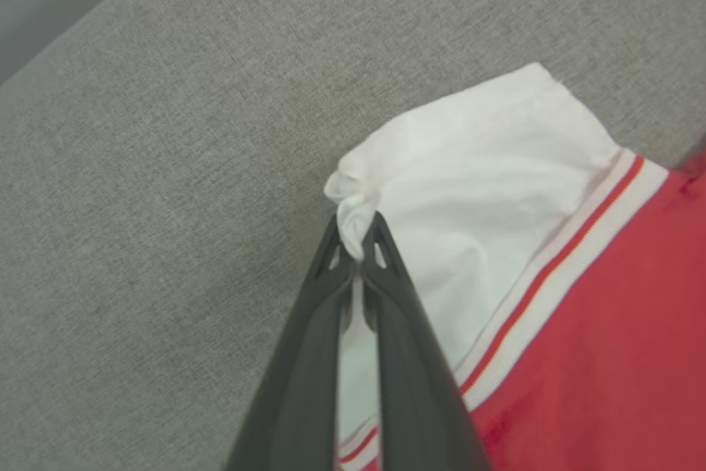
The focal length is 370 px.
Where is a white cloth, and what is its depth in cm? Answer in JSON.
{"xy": [482, 167], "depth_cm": 12.7}
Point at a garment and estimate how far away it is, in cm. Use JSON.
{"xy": [618, 274], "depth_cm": 12.6}
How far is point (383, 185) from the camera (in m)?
0.13
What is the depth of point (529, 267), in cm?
13.1
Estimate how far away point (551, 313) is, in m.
0.13
